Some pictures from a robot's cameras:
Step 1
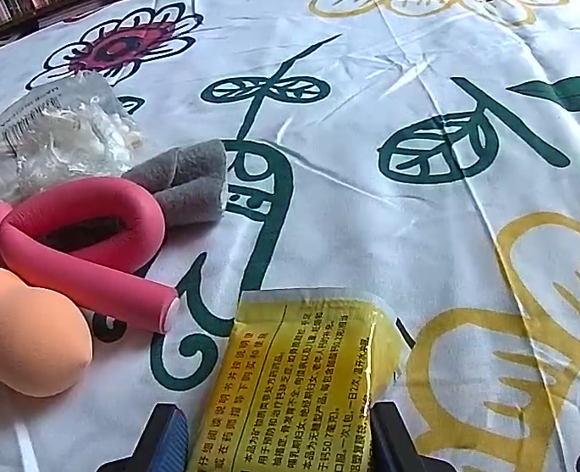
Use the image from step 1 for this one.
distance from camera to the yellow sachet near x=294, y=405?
around 11.6 cm
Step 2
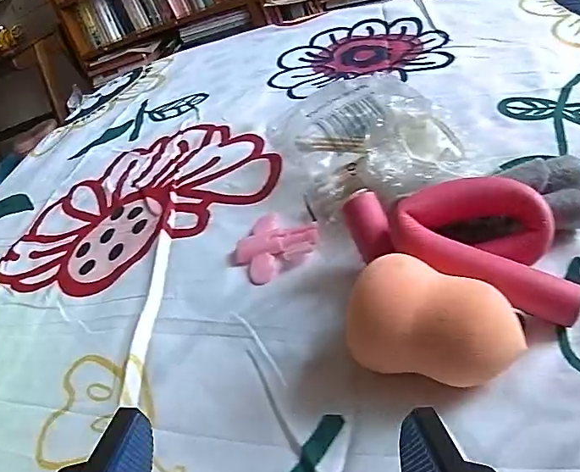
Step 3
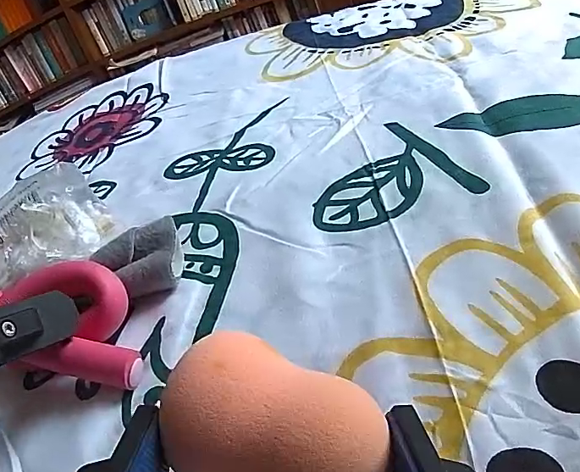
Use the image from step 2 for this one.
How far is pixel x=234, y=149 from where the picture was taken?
around 32.8 cm
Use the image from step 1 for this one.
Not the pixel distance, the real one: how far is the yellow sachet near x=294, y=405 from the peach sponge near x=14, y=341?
around 8.4 cm
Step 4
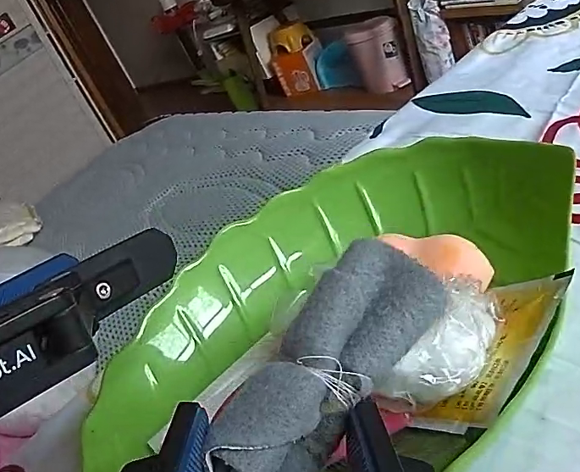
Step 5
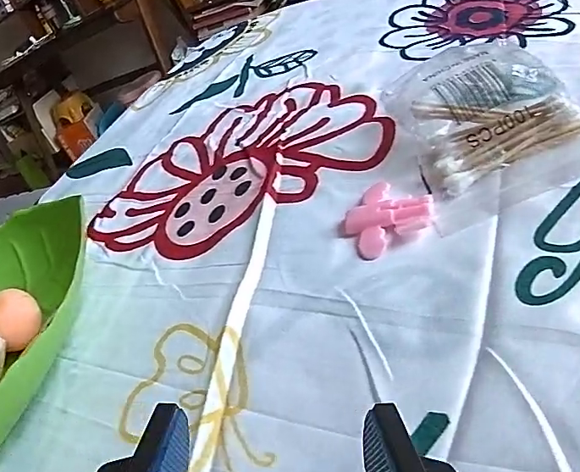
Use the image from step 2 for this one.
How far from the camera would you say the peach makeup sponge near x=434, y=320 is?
around 14.8 cm
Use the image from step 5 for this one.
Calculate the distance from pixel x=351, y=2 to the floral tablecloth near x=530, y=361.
around 42.5 cm
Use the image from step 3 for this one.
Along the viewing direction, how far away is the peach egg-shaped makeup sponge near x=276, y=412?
around 10.2 cm
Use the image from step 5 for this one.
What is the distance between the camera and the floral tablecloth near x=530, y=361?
around 14.8 cm
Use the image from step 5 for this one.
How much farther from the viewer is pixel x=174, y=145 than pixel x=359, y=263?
around 15.9 cm
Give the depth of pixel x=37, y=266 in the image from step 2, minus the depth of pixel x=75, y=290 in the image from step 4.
16.6 cm
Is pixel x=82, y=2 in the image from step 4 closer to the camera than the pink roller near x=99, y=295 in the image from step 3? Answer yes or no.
no
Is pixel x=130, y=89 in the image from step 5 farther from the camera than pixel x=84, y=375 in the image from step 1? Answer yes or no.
yes
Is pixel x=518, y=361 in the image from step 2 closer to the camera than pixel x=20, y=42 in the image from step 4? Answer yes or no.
yes
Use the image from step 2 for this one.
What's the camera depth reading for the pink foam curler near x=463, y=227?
around 18.4 cm
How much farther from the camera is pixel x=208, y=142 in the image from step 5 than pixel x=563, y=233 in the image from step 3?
17.6 cm
